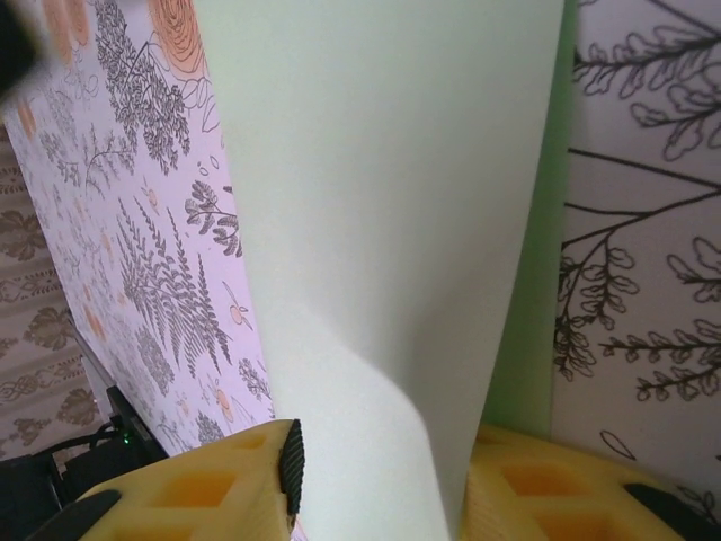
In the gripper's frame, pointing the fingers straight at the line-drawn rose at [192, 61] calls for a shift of 5.3 centimeters to the left and 7.3 centimeters up.
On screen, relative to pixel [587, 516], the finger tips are higher.
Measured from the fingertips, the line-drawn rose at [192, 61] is 11.9 centimeters away.
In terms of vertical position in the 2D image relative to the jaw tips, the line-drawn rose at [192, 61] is further up.
